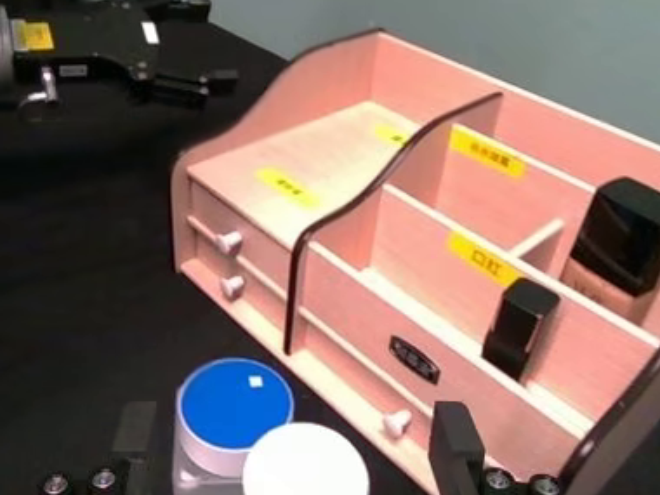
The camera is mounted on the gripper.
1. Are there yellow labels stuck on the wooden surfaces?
Yes, there are several.
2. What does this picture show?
A wooden desktop organizer with labels and cosmetics stands on a black surface, with round-topped containers in front of it and robot gripper parts in view.
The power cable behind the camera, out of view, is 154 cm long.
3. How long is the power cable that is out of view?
The power cable is 154 cm long.
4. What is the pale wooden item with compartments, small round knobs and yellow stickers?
Organizer
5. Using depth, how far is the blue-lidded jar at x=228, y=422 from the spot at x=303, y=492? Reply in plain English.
About 12.8 centimetres apart.
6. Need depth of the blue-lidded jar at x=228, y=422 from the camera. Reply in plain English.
About 31.1 centimetres from the camera.
